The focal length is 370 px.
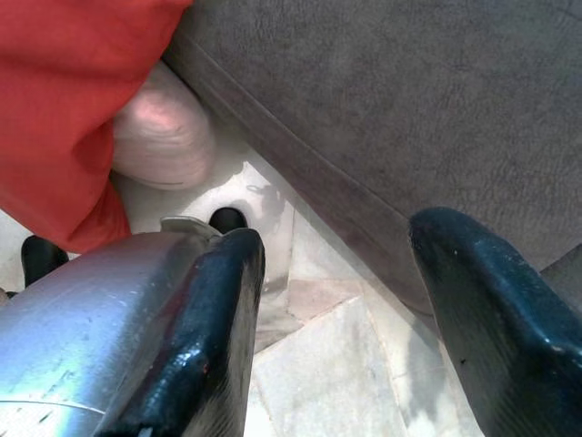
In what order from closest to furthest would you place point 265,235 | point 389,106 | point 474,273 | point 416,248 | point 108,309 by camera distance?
point 474,273 → point 416,248 → point 108,309 → point 389,106 → point 265,235

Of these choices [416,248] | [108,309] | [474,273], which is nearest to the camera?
[474,273]

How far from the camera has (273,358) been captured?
0.670 metres

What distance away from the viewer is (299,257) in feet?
2.154

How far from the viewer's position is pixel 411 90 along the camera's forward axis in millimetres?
193

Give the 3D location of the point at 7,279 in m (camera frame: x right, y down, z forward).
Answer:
(-0.476, 0.105, 0.615)

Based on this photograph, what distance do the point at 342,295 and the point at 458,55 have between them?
532 mm

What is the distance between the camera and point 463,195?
8.35 inches

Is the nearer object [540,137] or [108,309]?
[108,309]

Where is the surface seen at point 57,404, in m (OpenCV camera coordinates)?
(-0.065, 0.052, 0.103)

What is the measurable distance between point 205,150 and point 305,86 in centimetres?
25.3

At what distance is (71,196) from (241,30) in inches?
9.06

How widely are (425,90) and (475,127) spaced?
3.4cm

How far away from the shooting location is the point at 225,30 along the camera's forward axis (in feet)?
0.712

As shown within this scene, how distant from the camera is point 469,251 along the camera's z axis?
2.84 inches

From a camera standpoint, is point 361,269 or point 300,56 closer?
point 300,56

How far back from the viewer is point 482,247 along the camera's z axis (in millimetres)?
71

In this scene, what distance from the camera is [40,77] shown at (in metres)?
0.216

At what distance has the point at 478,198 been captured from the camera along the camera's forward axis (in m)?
0.212

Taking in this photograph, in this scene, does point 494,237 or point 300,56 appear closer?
point 494,237

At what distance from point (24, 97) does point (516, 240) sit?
1.030 feet

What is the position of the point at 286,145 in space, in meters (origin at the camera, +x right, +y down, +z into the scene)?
(-0.003, -0.049, 0.253)

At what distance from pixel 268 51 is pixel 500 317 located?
192mm
